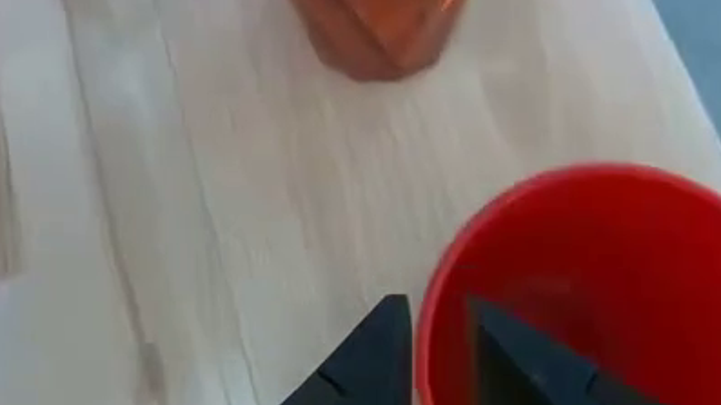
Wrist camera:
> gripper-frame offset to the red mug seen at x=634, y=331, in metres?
0.059 metres to the right, 0.035 metres down, 0.055 metres forward
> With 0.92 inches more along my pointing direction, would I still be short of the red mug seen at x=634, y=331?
yes
